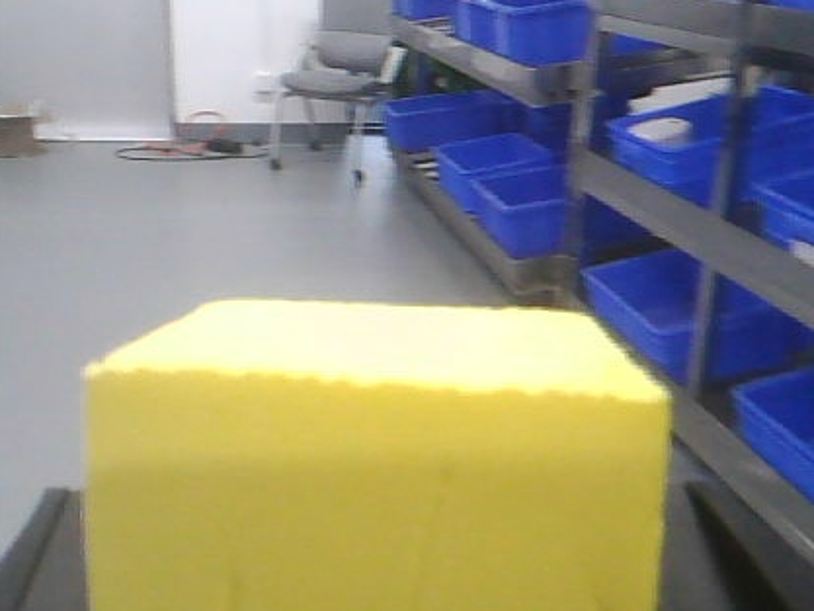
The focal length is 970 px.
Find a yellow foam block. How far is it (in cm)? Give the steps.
Location: (377, 518)
Edge pixels: (86, 543), (662, 543)
Apparent size = 662 - 86 = 576 px
True size: about 4.6 cm
Depth = focal length * true size / apparent size = 970 * 4.6 / 576 = 7.7 cm
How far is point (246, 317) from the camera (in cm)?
9.1
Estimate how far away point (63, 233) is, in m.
3.403
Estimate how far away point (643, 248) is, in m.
2.639
